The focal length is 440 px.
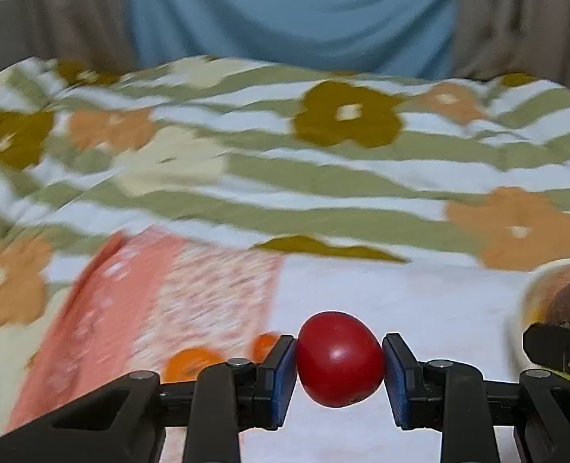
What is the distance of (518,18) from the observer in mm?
1023

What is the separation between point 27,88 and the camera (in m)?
1.074

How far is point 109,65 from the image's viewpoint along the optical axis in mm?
1413

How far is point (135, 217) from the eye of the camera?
2.676ft

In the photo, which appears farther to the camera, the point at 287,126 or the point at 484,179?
the point at 287,126

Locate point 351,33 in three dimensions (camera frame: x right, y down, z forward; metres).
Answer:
(0.212, -0.681, 1.408)

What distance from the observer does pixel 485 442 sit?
0.066m

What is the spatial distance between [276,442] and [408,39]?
1.440 m

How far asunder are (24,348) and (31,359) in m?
0.027

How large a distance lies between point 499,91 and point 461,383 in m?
1.271

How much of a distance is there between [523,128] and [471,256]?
0.571m

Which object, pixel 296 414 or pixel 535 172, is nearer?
pixel 296 414

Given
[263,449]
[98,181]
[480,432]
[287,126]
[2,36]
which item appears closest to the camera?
[480,432]

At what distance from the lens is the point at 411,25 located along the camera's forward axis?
4.475 feet

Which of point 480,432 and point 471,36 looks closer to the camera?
point 480,432

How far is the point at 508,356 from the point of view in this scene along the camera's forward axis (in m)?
0.331

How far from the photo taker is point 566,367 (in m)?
0.139

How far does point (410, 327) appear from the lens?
1.196 ft

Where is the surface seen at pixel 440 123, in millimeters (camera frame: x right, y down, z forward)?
(332, -237, 904)

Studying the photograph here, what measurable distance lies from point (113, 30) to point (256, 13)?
502 mm

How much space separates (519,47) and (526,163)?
47.1 cm

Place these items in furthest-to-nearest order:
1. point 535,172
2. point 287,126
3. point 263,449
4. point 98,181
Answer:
1. point 287,126
2. point 98,181
3. point 535,172
4. point 263,449

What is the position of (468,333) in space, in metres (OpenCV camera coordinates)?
(0.158, 0.088, 0.354)
